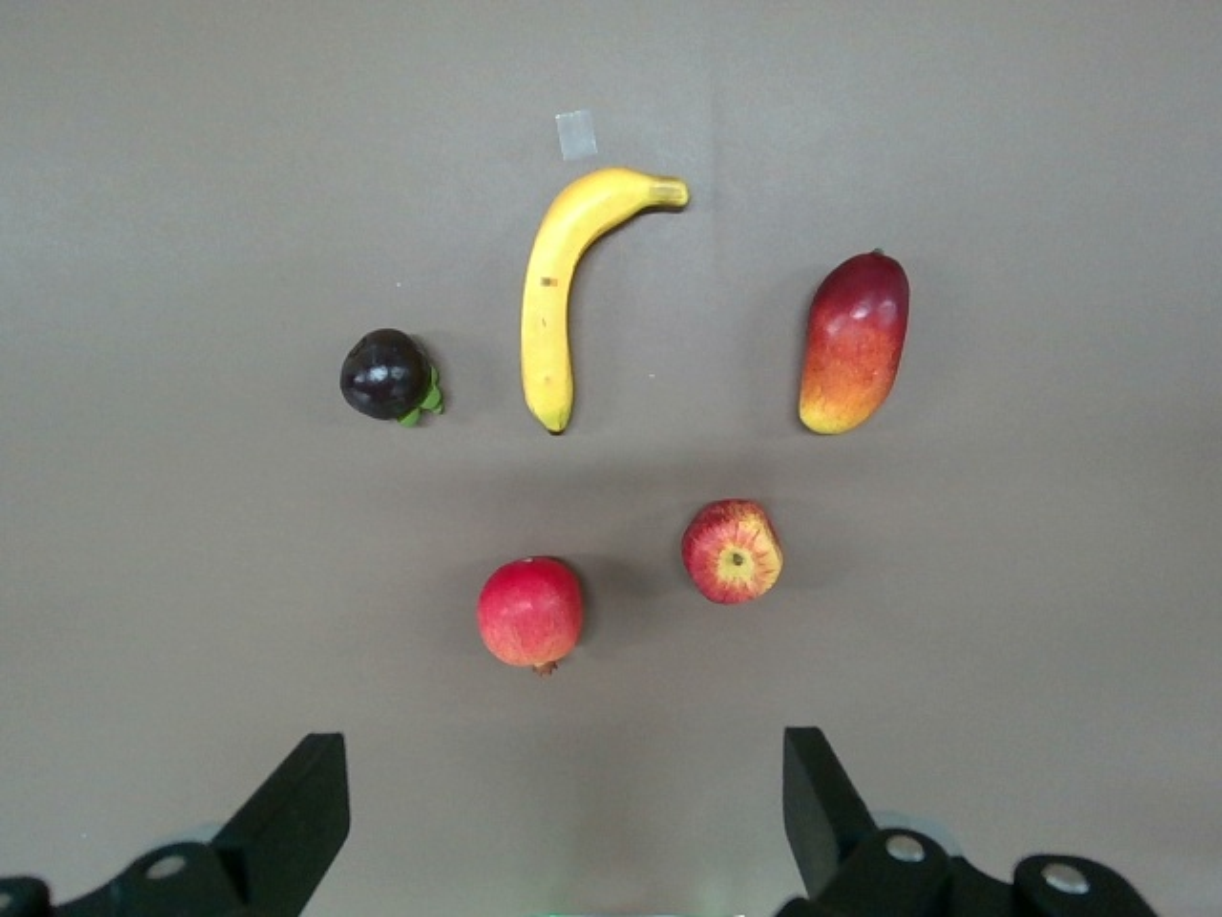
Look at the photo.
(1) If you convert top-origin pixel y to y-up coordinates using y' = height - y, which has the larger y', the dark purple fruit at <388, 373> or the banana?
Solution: The banana.
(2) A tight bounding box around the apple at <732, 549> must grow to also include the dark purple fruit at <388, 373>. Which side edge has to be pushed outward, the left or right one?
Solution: Left.
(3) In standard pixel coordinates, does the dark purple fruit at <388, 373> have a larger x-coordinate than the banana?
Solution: No.
